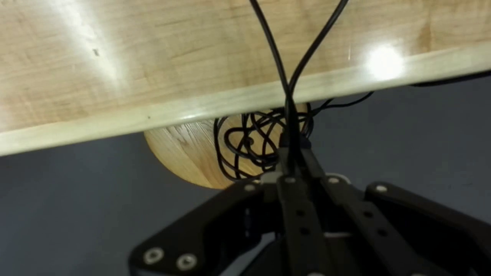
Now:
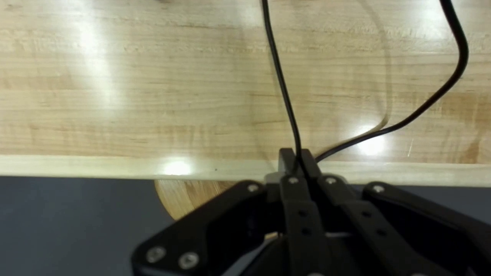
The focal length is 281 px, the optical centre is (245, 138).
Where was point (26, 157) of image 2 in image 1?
out of view
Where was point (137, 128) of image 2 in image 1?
[53, 91]
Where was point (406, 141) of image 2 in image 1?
[344, 42]
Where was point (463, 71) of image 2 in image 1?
out of view
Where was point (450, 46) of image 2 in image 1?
out of view
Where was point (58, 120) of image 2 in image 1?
out of view
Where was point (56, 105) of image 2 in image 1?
out of view
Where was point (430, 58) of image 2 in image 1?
out of view
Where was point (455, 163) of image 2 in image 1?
[406, 56]
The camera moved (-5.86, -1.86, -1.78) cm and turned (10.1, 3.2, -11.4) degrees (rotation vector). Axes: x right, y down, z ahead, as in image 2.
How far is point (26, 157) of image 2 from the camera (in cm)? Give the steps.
Match in image 1: out of view, so can't triangulate
Estimated depth ≈ 22.8 cm
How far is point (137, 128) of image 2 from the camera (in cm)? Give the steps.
Match in image 1: (53, 91)
Lens distortion: small
With the camera's turn undone = (53, 91) rotated by (-10.1, -3.2, 11.4) degrees = (43, 101)
Disparity in x = 43 - 137 = -94 px
Pixels from centre = 43 - 245 = -202 px
Depth = (focal length · move right - pixels from centre · move ahead) / disparity = (281 · (-5.86) - (-202) · (-1.78)) / (-94) = (-1646.66 - 359.56) / (-94) = -2006.22 / (-94) = 21.3 cm
